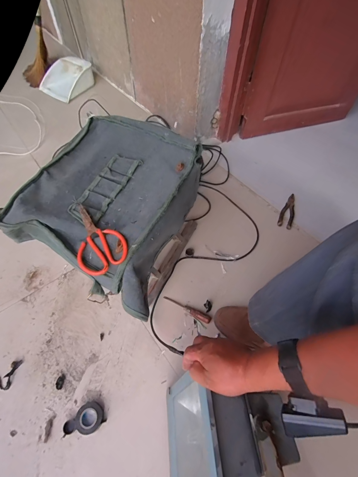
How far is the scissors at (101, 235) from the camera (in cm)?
46.9
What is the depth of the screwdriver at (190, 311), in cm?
68.8
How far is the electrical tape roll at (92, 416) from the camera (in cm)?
55.3
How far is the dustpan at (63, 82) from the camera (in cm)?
134.2
